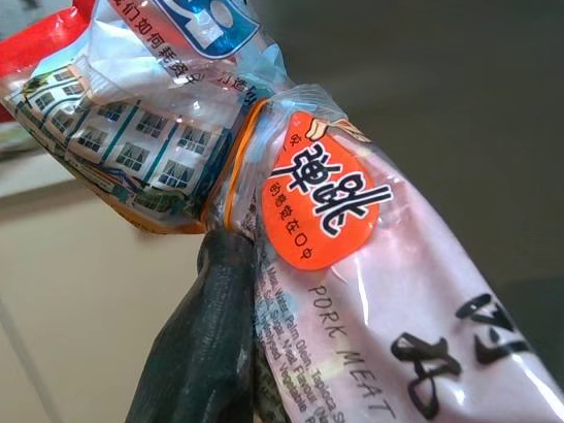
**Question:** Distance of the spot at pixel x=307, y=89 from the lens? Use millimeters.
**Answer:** 92 millimeters

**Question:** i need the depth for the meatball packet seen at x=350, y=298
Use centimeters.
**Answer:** 5.8 centimeters

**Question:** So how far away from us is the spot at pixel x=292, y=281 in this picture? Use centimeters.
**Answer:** 6.4 centimeters

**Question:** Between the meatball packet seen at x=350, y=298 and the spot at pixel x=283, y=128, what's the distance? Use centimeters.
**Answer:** 3.5 centimeters

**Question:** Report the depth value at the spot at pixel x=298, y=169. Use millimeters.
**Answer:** 71 millimeters

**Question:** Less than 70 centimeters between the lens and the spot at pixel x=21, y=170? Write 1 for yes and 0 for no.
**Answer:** 1

